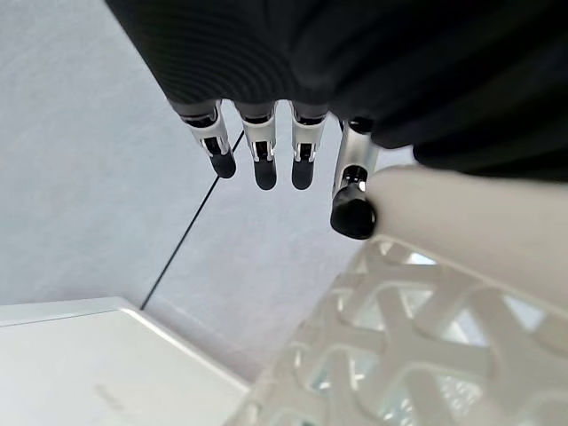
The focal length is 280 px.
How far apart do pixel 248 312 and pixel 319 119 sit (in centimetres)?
36.1

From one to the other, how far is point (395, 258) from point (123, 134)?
514 mm

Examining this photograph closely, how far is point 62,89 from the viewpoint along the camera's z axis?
0.480 metres

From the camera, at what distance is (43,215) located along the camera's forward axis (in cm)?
44.4

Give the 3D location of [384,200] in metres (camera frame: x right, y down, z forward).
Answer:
(0.035, -0.011, 0.103)

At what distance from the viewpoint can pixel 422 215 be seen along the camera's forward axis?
0.096 m

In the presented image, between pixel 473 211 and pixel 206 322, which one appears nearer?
pixel 473 211

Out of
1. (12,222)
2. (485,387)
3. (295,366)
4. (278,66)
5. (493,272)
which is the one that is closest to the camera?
(278,66)

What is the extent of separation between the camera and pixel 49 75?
48.0 cm

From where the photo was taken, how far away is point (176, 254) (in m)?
0.451

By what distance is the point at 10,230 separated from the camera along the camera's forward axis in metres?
0.436

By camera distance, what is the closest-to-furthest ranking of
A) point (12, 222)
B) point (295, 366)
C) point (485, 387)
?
point (485, 387) → point (295, 366) → point (12, 222)

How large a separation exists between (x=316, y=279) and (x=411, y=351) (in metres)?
0.292

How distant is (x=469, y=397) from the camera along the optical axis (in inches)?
5.44

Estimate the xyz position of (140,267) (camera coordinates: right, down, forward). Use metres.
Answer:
(-0.239, 0.062, 0.446)

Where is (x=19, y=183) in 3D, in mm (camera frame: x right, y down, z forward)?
(-442, -75, 453)

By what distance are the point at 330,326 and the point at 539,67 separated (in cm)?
13.7

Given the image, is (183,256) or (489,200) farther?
(183,256)

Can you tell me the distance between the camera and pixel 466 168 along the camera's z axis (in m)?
0.064

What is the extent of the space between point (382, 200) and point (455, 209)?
0.025m

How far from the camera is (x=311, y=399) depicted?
13.4 centimetres

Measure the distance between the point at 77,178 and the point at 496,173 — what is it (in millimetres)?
567
